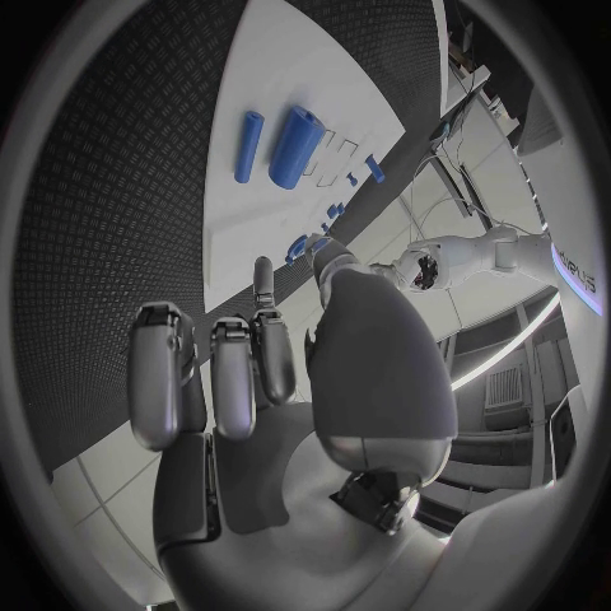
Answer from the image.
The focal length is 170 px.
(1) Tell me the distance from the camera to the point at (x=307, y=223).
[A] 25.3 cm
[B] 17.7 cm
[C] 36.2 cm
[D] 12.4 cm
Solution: C
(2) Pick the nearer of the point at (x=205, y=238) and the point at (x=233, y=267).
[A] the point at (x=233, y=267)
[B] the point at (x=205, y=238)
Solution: B
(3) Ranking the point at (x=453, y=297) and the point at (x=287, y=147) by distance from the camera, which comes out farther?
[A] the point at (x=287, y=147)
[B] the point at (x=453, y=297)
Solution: B
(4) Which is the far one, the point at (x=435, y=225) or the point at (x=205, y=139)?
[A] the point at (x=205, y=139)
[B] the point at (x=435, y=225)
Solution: B
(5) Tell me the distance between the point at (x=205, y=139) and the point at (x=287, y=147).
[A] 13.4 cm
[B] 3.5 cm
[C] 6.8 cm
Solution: C
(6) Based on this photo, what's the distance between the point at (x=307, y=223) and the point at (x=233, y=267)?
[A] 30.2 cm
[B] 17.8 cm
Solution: B
